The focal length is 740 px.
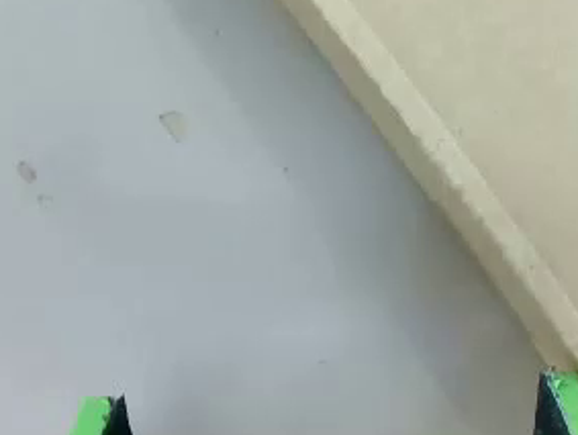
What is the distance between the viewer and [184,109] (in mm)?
256

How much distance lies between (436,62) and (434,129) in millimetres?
13

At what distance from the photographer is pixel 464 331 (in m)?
0.234

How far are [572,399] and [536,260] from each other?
1.09 inches

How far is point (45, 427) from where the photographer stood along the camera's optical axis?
0.843ft

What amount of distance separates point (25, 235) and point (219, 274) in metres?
0.077

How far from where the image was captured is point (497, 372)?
0.231m

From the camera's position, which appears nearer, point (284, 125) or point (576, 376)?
point (576, 376)

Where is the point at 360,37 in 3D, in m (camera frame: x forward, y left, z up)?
(0.140, -0.014, 0.035)

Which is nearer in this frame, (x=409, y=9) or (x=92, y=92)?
(x=409, y=9)

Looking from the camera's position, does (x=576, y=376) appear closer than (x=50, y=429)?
Yes

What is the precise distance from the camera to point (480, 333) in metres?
0.233

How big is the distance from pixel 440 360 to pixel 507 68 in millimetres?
131

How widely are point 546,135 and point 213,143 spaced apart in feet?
0.482

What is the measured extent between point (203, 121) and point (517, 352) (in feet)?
0.433

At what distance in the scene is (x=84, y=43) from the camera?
0.265 m

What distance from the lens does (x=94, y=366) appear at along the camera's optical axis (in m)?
0.255

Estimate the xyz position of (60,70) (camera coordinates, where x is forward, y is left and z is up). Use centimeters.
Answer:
(26.7, 8.6, 5.5)

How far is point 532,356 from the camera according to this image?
23.0 cm

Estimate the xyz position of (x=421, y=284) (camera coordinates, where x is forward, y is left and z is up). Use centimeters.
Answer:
(23.8, -4.3, -2.2)

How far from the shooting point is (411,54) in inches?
5.34
